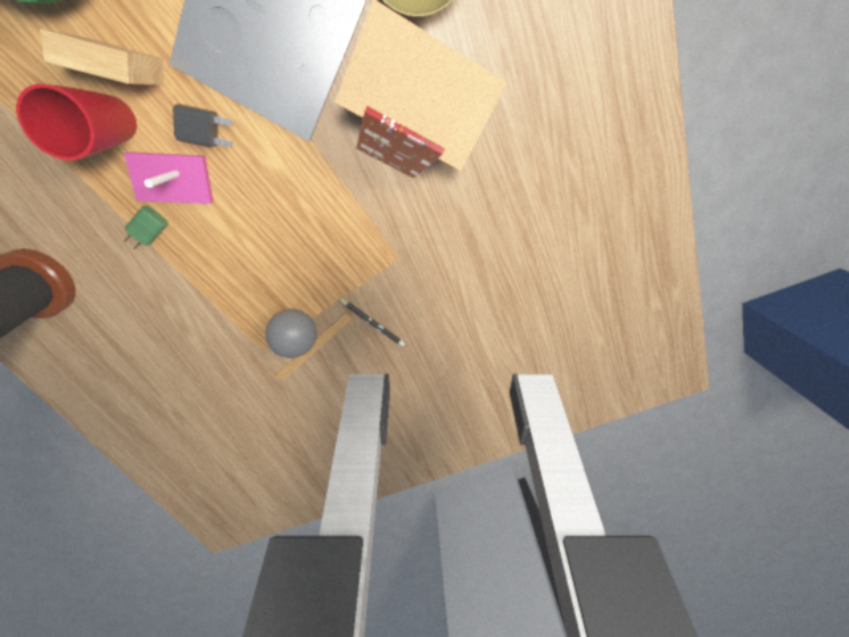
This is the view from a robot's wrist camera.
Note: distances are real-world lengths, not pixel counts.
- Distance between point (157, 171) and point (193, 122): 8.0cm
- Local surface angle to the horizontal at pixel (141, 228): 0 deg
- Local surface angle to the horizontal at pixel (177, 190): 0 deg
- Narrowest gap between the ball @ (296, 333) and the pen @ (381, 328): 4.2cm
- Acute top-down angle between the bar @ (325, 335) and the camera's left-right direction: 42 deg
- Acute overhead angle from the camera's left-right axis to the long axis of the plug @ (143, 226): 41 deg
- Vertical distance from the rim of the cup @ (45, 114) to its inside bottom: 8.3cm
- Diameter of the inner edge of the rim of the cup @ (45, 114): 5.8cm
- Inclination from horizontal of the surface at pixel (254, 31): 0 deg
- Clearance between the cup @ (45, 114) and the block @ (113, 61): 1.6cm
